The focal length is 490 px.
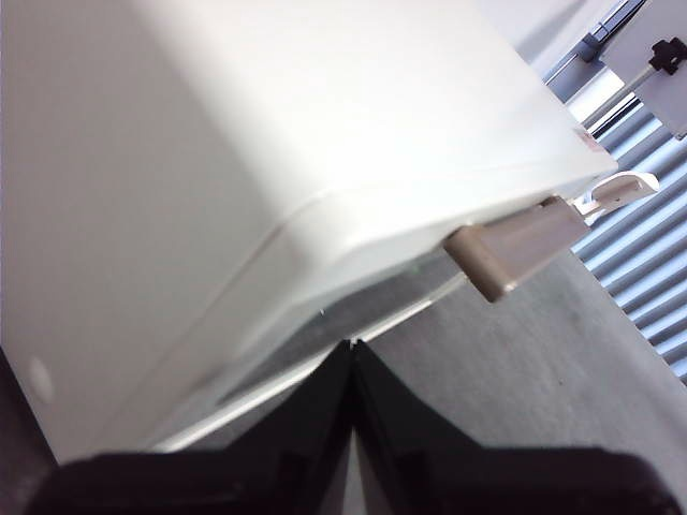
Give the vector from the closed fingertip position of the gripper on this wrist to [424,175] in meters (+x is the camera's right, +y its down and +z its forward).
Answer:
(0.021, -0.054, 0.021)

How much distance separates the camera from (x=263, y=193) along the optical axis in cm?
10.2

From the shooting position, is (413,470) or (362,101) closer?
(413,470)

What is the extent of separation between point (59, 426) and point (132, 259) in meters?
0.102

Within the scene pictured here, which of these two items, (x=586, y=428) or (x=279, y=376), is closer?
(x=279, y=376)

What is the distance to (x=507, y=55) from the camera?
0.340 m

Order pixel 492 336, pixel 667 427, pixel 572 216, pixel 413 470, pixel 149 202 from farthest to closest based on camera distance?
pixel 667 427, pixel 492 336, pixel 572 216, pixel 149 202, pixel 413 470

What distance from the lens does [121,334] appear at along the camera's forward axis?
0.494 ft

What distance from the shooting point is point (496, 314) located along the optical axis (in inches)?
22.20

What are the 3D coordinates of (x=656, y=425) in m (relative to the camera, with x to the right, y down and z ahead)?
(0.402, 0.221, 0.645)

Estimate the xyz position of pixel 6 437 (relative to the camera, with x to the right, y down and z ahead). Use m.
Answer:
(-0.157, 0.082, 0.222)

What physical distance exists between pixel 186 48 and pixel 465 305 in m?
0.465

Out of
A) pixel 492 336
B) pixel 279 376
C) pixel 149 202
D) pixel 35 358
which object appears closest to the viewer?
pixel 149 202

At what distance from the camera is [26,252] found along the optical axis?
17.8 centimetres

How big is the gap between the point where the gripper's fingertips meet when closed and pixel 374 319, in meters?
0.246

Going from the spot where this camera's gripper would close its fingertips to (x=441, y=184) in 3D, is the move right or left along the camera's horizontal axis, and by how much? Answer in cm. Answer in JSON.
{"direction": "right", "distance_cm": 2.6}

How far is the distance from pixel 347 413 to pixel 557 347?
1.852ft

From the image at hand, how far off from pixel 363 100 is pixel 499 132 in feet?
0.313

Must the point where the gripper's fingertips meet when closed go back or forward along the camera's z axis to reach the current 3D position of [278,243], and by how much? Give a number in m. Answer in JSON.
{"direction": "back", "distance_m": 0.021}

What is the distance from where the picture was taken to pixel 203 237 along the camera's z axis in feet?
0.380

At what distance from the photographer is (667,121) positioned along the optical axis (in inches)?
43.21

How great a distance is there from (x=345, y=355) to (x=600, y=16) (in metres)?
1.522

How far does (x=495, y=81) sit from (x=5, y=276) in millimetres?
254

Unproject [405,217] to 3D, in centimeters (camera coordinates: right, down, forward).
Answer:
(1.3, -1.0, 12.2)

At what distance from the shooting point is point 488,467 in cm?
5.4

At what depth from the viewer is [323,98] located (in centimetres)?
13.1

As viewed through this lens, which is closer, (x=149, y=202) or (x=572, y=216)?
(x=149, y=202)
